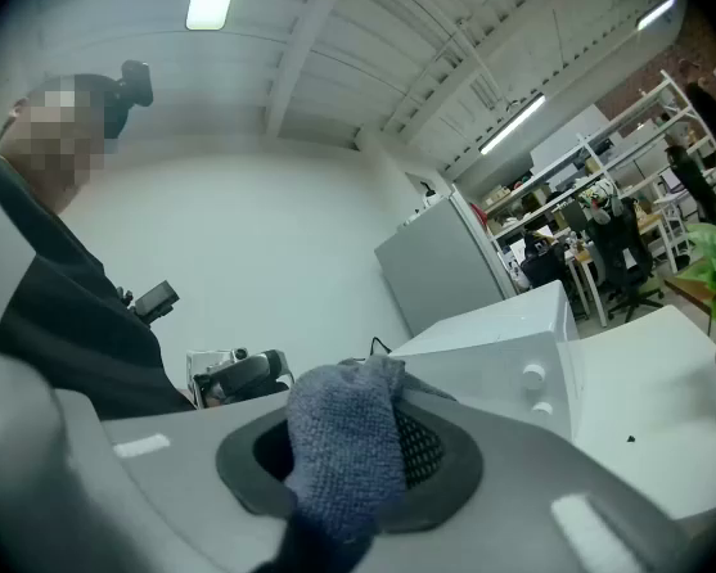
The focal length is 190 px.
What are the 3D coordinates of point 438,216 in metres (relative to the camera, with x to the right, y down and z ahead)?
(0.385, -0.335, 0.859)

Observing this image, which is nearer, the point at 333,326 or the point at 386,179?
the point at 333,326

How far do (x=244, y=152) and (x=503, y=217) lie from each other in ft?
11.839

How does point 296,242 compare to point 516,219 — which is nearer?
point 296,242

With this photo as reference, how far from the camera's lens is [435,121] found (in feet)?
6.245

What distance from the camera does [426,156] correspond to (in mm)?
2329

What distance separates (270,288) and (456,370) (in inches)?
32.56

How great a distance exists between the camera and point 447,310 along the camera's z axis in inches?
35.32

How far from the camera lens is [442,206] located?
83.8 cm

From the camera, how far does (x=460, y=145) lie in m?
2.511

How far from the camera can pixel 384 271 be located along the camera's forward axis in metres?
1.104

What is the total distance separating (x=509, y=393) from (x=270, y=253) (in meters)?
1.061

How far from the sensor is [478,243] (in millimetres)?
754

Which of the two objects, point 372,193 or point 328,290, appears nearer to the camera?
point 328,290

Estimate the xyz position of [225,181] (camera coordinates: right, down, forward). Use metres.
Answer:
(-0.798, -0.641, 0.960)

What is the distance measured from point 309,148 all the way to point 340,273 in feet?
3.999

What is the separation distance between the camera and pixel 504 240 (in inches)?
106.60

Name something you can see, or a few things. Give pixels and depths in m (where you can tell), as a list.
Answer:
- grey-blue cloth [338,470]
- tall grey cabinet [444,276]: 0.890 m
- white microwave [495,368]: 0.307 m
- white table [648,405]
